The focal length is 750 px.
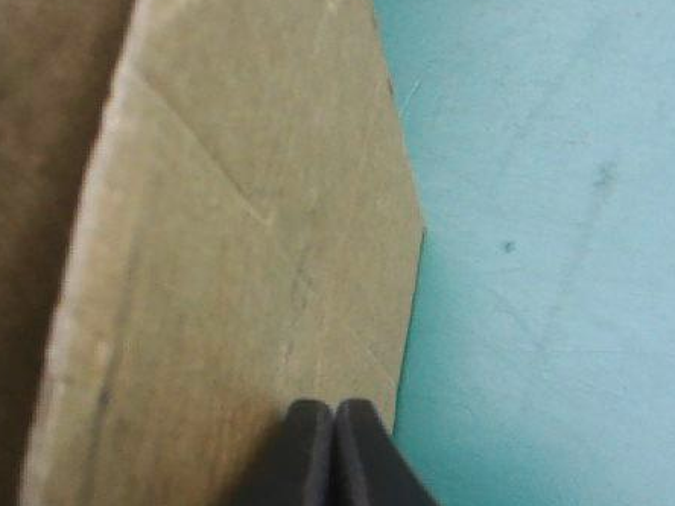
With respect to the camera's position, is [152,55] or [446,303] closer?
[152,55]

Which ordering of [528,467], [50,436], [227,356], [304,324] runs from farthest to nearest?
[528,467], [304,324], [227,356], [50,436]

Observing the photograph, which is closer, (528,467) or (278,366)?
(278,366)

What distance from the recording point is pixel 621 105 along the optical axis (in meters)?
0.25

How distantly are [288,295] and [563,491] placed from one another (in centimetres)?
14.0

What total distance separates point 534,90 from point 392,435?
125mm

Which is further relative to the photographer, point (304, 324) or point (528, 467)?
point (528, 467)

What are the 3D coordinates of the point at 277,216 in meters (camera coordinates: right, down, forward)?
(-0.009, -0.006, 0.115)

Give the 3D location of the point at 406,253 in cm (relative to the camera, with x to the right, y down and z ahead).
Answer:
(2.0, 0.0, 22.1)

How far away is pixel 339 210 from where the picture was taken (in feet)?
0.48

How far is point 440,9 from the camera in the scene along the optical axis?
0.27 meters

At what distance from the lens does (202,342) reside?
9.6 centimetres

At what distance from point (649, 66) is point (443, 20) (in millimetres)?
71

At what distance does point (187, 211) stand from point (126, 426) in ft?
0.08

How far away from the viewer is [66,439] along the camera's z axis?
7.2 centimetres

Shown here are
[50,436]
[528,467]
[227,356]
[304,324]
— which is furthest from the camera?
[528,467]

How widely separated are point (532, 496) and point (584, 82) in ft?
0.44

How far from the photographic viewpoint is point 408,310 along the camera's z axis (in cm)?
23.6

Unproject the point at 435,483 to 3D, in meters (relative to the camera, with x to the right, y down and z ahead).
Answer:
(0.030, 0.071, 0.231)

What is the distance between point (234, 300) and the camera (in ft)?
0.34

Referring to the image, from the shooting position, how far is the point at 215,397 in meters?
0.10

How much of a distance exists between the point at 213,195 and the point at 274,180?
0.063ft

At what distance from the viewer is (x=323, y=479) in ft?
0.31
